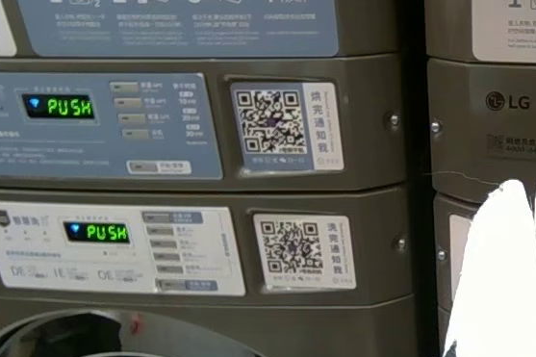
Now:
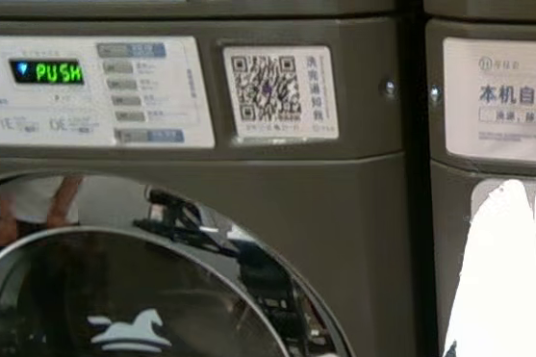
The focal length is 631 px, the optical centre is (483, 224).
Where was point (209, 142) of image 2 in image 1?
[240, 291]
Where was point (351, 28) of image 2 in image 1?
[367, 199]
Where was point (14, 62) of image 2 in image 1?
[68, 223]
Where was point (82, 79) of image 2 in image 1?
[127, 238]
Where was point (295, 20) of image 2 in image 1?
[318, 194]
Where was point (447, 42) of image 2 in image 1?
[453, 218]
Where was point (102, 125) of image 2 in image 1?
[145, 276]
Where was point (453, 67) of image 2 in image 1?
[458, 238]
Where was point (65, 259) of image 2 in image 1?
out of view
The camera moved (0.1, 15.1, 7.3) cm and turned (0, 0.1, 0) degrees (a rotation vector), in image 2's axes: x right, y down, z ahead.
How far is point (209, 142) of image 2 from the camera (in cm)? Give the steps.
Same point in image 1: (240, 291)
Lens distortion: small
Corrected for the turn = (240, 291) rotated by (0, -0.1, 0) degrees = (239, 291)
Shift in y = 291 - 142 = 149 px
Pixels from centre = 291 - 224 = 67 px
Depth = (focal length × move down - pixels from centre × move ahead) / shift = (631 × 15.1 - 67 × 7.3) / 149 = (9528.1 - 489.1) / 149 = 9039 / 149 = 60.7 cm
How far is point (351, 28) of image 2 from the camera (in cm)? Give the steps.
Same point in image 1: (367, 199)
Lens distortion: small
Corrected for the turn = (367, 199) rotated by (0, -0.1, 0) degrees = (366, 199)
Shift in y = 199 - 28 = 171 px
Pixels from centre = 199 - 224 = -25 px
Depth = (focal length × move down - pixels from centre × move ahead) / shift = (631 × 15.1 - (-25) × 7.3) / 171 = (9528.1 - (-182.5)) / 171 = 9710.6 / 171 = 56.8 cm
